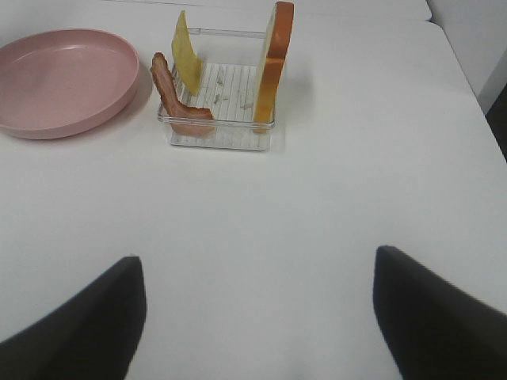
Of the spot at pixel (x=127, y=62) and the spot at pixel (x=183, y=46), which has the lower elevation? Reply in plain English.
The spot at pixel (x=127, y=62) is lower.
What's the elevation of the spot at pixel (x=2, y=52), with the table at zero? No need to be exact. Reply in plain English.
Its height is 1 in.
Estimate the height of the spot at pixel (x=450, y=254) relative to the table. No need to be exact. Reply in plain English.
Its height is 0 in.
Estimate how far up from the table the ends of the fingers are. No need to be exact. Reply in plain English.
I'd estimate 9 in.
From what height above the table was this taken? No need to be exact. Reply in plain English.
The camera is at 14 in.
